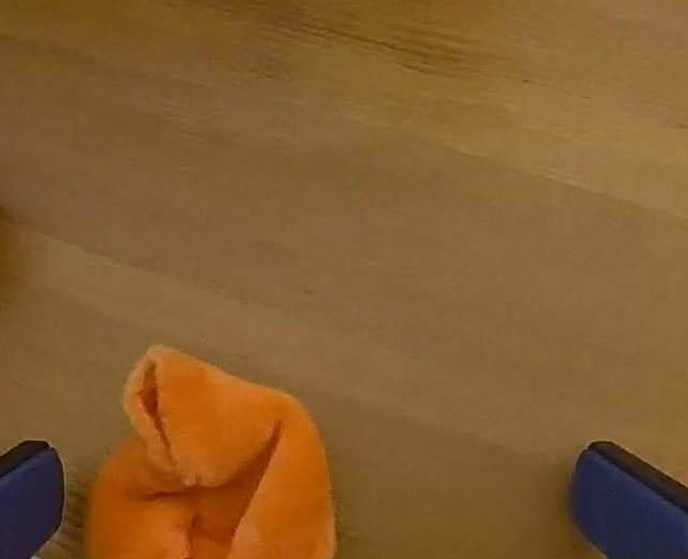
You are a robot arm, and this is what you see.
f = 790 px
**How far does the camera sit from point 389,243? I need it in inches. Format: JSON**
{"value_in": 6.6}

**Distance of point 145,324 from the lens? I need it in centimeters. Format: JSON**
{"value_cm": 16.4}

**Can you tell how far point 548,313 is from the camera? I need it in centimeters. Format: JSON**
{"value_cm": 16.2}

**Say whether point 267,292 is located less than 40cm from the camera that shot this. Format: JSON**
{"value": true}

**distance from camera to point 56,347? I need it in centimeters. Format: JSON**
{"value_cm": 16.3}

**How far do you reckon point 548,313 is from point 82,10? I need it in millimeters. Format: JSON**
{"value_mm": 135}

